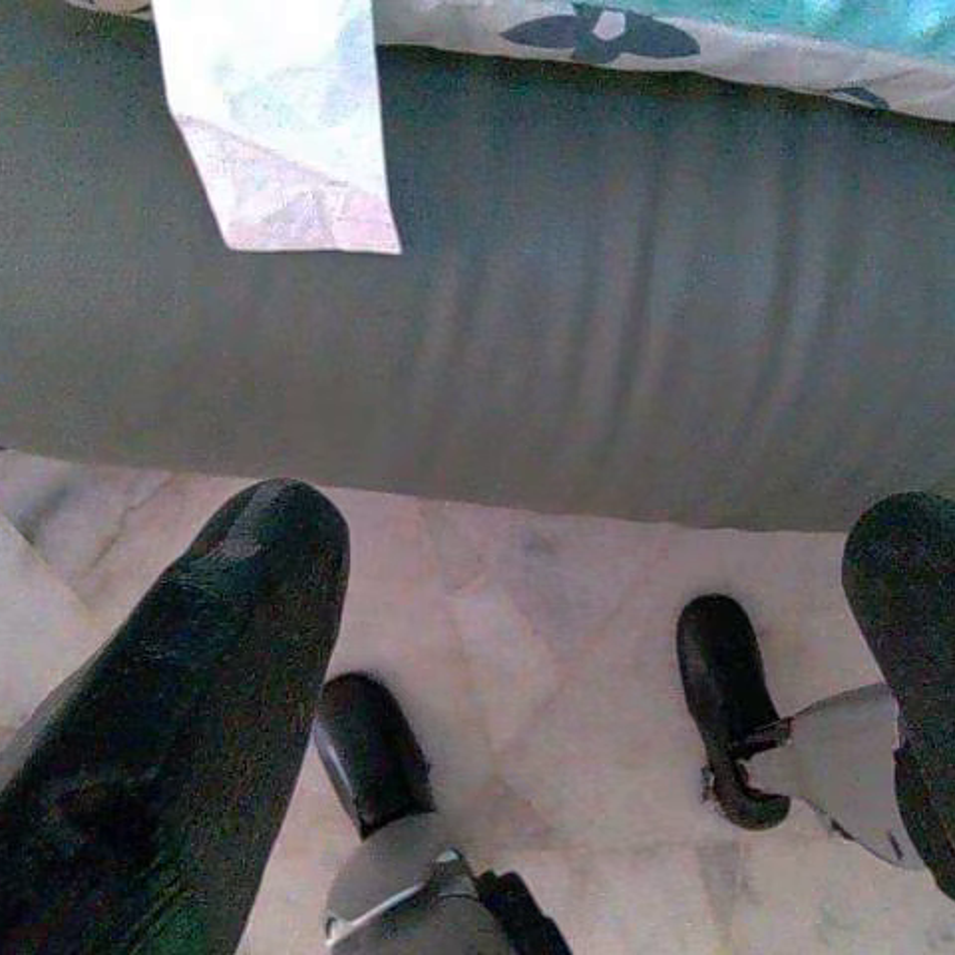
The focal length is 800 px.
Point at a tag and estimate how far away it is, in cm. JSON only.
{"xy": [285, 120], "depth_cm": 17.1}
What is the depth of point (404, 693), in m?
0.656
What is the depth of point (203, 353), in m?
0.225
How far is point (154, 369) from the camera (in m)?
0.226
